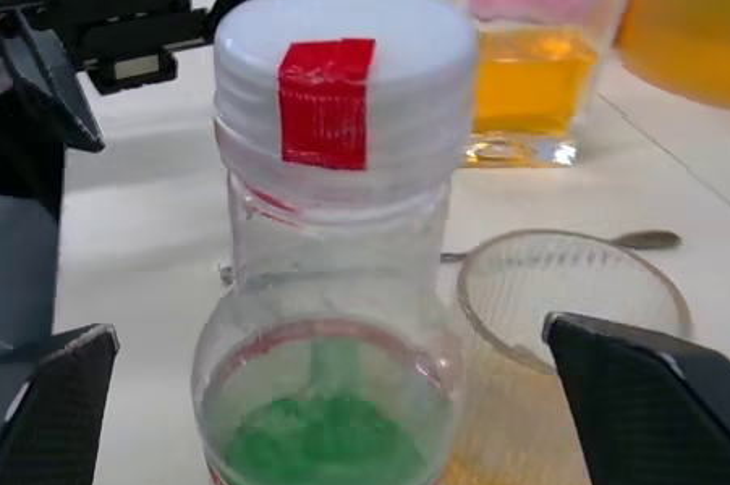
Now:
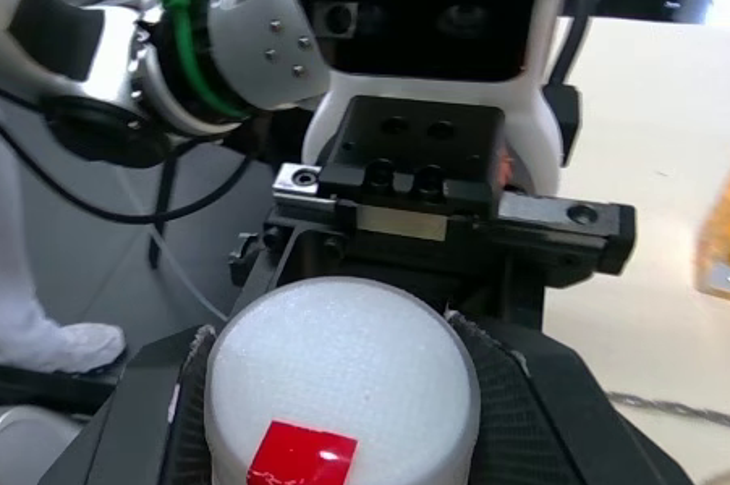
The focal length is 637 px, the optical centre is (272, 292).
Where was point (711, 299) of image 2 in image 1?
hidden
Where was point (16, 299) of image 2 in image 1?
out of view
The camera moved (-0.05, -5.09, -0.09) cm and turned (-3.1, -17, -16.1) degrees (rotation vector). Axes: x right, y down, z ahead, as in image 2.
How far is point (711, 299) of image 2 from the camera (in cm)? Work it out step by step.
In image 1: hidden, so can't triangulate
Depth by eye: about 34.5 cm
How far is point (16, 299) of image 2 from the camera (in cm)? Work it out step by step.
In image 1: out of view, so can't triangulate
Depth by eye: about 111.0 cm
